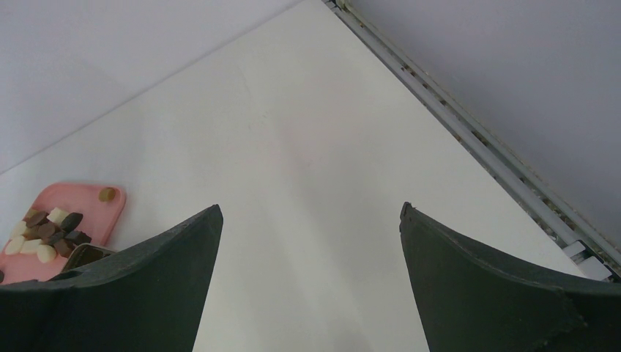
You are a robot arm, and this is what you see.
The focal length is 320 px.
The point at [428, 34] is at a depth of 0.467 meters.
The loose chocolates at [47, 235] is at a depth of 0.533 meters.
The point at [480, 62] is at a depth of 0.400 meters.
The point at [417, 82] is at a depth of 0.509 meters.
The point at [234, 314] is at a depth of 0.389 meters.
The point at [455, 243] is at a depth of 0.096 meters.
